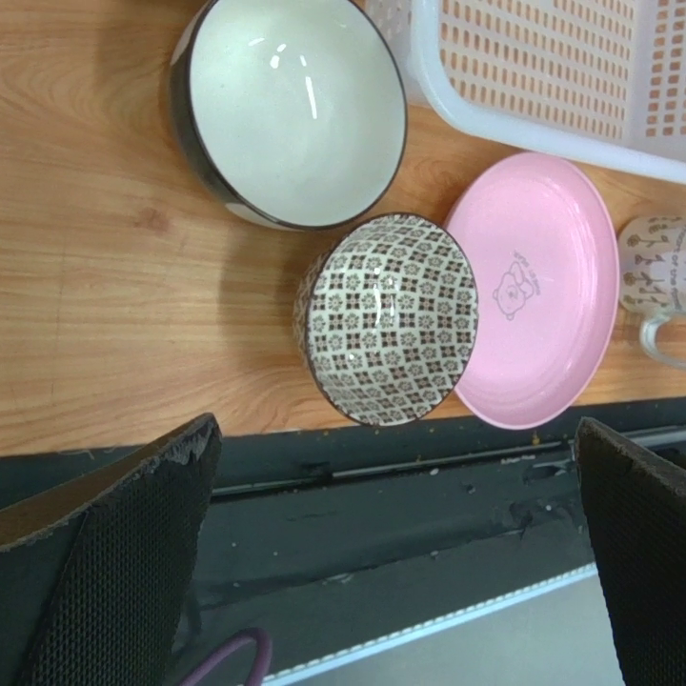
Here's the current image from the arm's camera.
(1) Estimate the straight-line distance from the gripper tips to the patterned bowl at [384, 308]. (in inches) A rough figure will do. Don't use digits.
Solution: Seven inches
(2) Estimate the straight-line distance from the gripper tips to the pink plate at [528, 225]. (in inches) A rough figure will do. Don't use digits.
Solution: Fourteen inches
